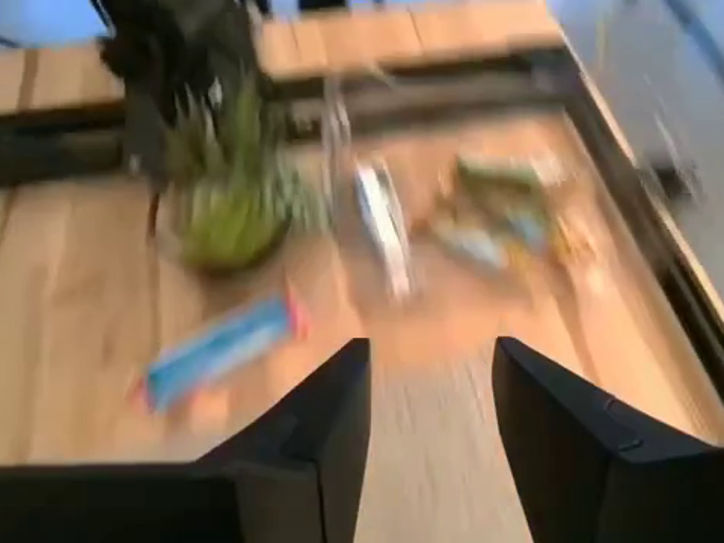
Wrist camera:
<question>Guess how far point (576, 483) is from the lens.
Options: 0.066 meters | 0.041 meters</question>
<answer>0.066 meters</answer>
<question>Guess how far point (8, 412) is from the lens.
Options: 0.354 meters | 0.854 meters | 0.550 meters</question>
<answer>0.354 meters</answer>
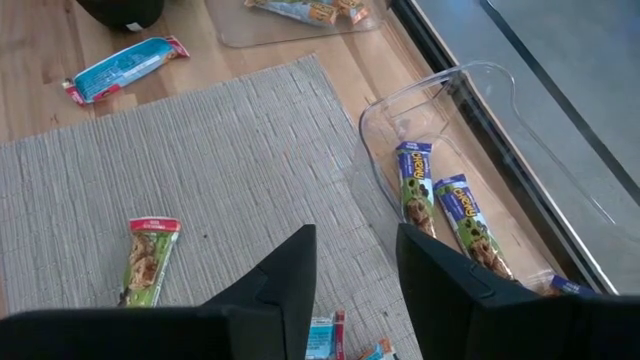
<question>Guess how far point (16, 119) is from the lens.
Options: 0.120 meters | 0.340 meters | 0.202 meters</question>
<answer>0.340 meters</answer>
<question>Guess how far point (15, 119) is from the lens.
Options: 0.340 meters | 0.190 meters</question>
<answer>0.340 meters</answer>
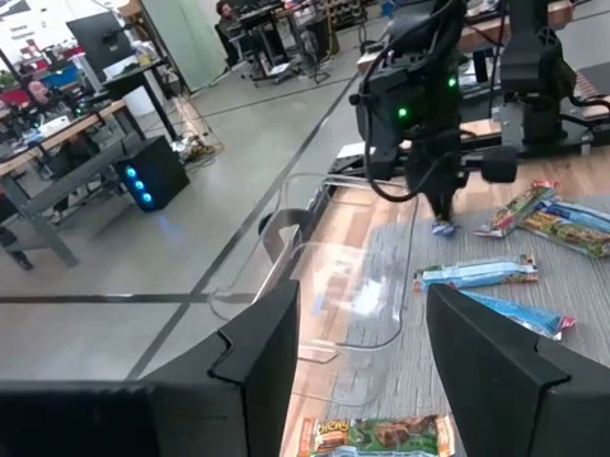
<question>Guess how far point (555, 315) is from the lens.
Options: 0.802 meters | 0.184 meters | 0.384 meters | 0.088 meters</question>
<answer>0.384 meters</answer>
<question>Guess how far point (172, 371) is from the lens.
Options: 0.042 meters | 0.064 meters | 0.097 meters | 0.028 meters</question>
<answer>0.064 meters</answer>
